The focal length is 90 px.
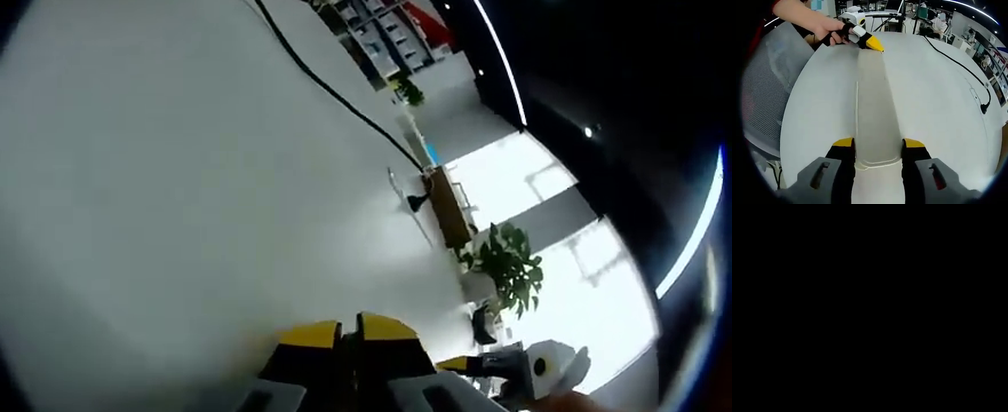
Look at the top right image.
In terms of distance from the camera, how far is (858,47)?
0.926 feet

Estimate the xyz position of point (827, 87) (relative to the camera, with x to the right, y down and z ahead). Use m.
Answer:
(-0.113, -0.028, 0.183)

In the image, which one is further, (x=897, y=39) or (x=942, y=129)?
(x=897, y=39)

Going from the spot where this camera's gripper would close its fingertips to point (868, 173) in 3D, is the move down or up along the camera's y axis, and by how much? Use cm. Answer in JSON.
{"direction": "down", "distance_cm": 5.2}

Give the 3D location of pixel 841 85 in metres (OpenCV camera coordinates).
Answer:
(-0.077, -0.032, 0.185)

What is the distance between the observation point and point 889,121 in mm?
107

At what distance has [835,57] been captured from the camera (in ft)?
0.82

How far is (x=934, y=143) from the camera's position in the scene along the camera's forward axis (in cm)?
11.6

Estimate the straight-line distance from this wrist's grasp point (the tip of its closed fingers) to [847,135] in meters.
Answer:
0.06

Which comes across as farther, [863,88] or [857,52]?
[857,52]

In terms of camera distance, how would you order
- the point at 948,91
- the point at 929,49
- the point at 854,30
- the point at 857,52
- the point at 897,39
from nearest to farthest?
the point at 854,30, the point at 948,91, the point at 857,52, the point at 929,49, the point at 897,39

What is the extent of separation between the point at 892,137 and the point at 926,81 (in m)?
0.16

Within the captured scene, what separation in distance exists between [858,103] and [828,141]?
0.275ft

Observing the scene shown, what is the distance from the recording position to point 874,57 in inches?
6.89

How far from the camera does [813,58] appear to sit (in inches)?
10.56

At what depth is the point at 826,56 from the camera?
263 millimetres

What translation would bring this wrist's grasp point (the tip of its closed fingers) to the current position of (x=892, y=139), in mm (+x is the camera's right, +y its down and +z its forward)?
(7, -10, -33)

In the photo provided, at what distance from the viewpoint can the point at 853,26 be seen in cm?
15.3

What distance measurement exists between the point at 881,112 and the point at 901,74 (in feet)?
0.42

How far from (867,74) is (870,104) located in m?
0.06

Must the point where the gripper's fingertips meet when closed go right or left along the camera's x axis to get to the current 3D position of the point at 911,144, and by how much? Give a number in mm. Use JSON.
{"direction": "right", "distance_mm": 27}

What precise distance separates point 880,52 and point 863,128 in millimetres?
173

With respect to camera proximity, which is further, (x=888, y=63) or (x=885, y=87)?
(x=888, y=63)

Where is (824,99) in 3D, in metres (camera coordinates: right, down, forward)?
(-0.107, -0.001, 0.166)

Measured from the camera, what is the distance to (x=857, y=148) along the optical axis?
0.09 metres

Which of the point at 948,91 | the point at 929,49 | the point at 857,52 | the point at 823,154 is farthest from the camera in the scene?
the point at 929,49

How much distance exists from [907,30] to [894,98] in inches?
80.20
